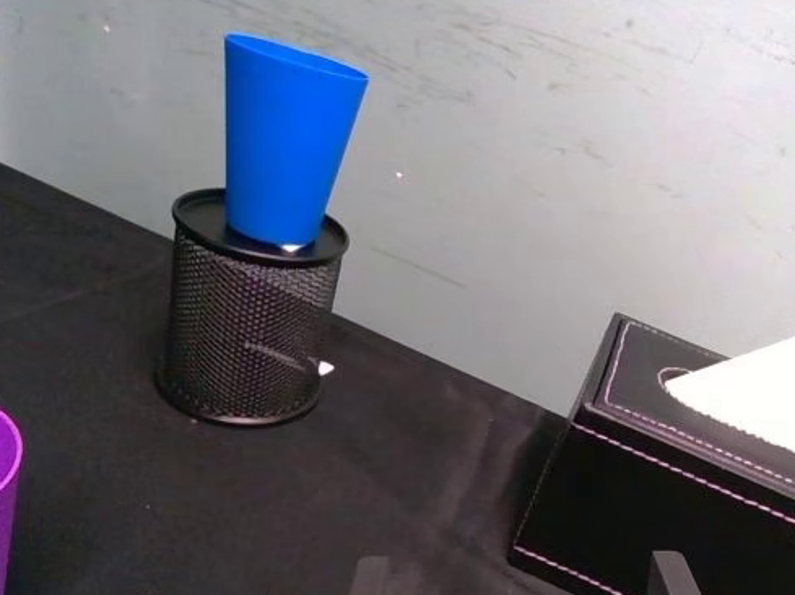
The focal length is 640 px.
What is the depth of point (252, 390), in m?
0.321
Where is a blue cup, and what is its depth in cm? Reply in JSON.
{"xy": [291, 99], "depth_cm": 26.2}
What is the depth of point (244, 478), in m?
0.299
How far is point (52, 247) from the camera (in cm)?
42.7
